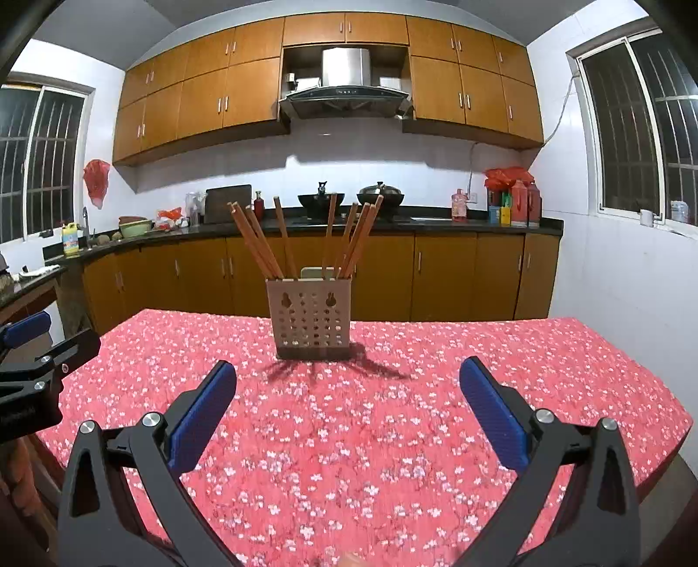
The camera's distance to point (428,473) comes out to 0.22 m.
In the real scene, point (518,168) and point (168,160) are separated by 3.06 m, point to point.
Between point (518,168) and point (233,376), the one more in the foreground is point (233,376).
Taking depth into account, point (428,473) and point (285,501) are 0.15 m apart.
